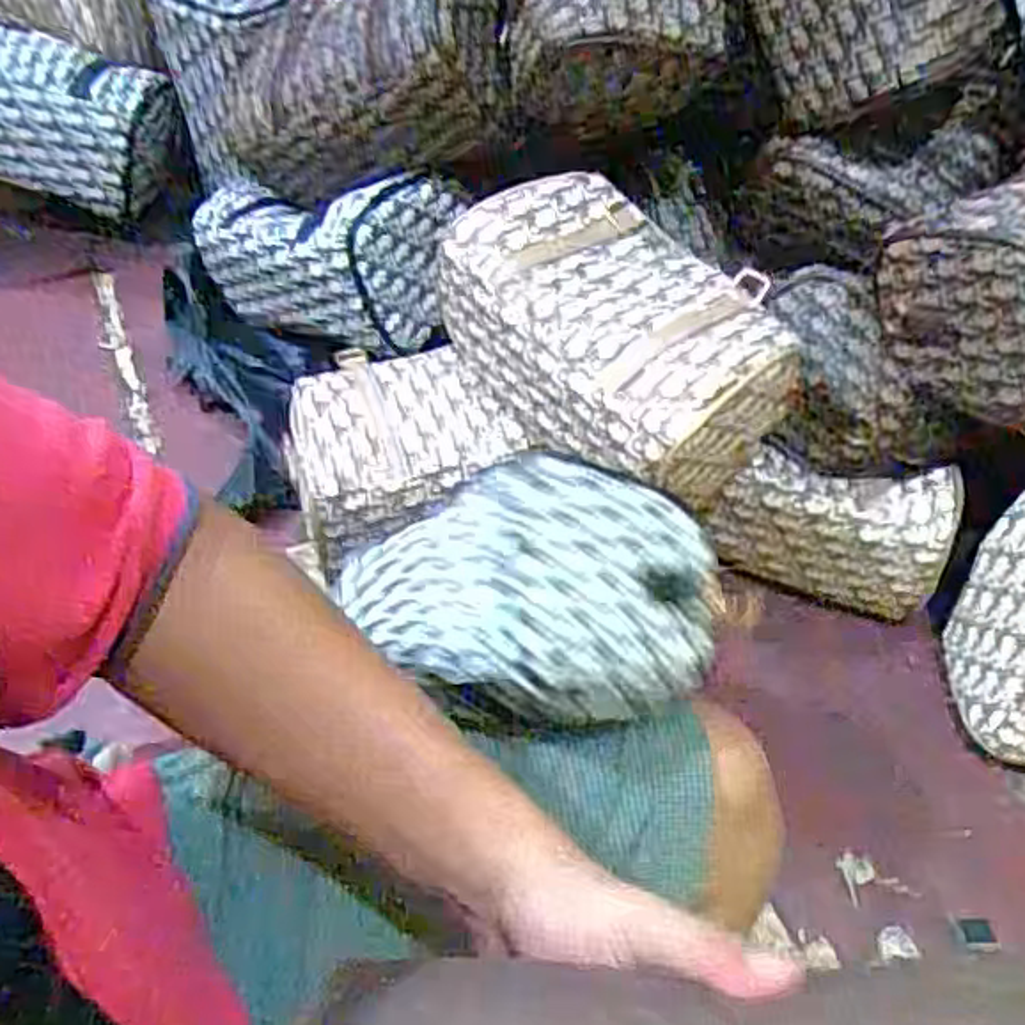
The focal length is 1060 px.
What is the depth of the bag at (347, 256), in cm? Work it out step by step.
Edges: (196, 209), (465, 209)
Real span ≈ 21.4 cm
Span in pixels = 465 − 196 = 269 px
Depth = focal length × real span ÷ span in pixels = 1060 × 21.4 ÷ 269 = 84.3 cm
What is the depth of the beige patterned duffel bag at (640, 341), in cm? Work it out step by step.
Edges: (457, 218), (754, 454)
Real span ≈ 25.3 cm
Span in pixels = √((754 − 457)² + (454 − 218)²) = 379 px
Depth = focal length × real span ÷ span in pixels = 1060 × 25.3 ÷ 379 = 70.8 cm
